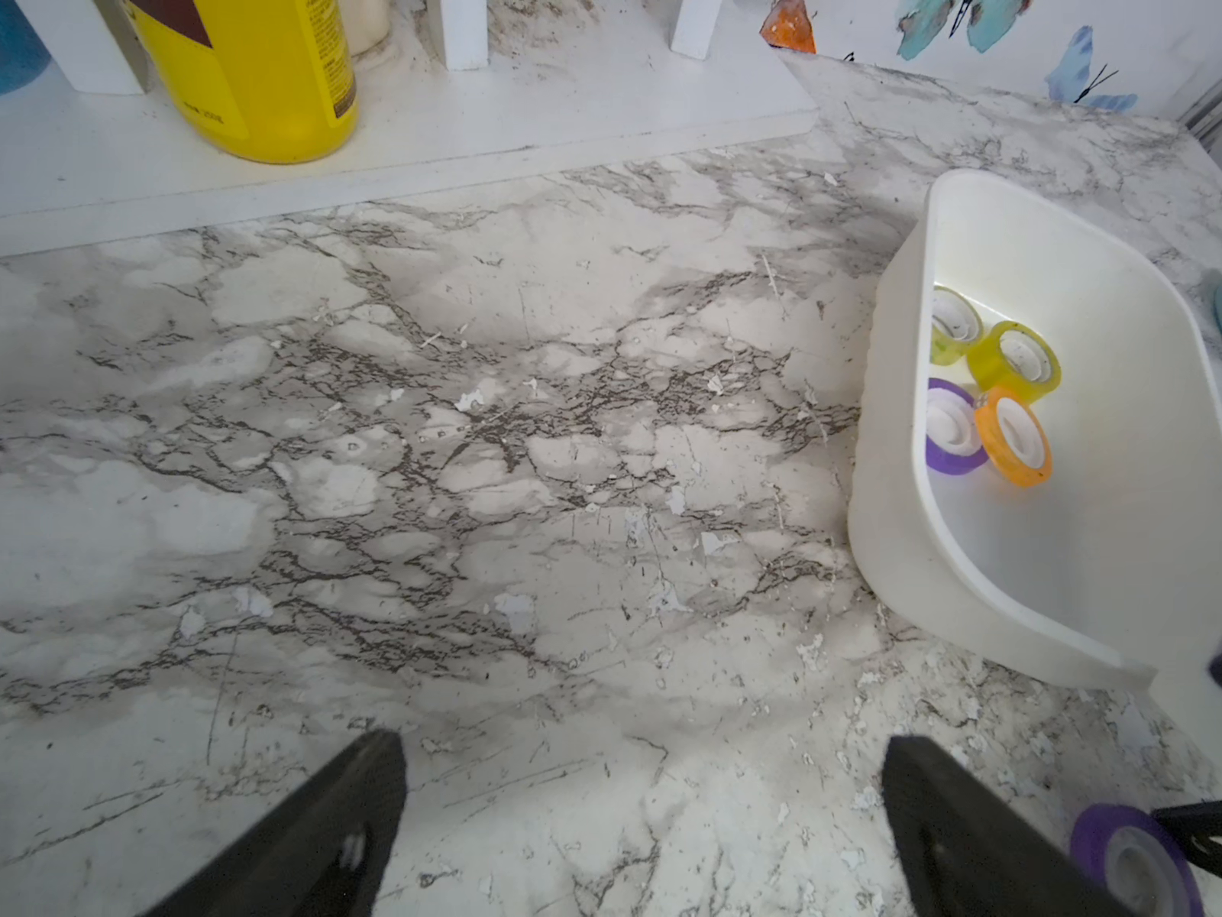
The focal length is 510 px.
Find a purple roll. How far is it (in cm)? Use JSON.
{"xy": [953, 441], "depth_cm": 27.2}
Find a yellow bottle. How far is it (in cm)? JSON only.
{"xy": [250, 62], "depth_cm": 19.1}
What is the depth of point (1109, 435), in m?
0.279
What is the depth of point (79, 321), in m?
0.197
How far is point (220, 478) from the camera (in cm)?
18.7
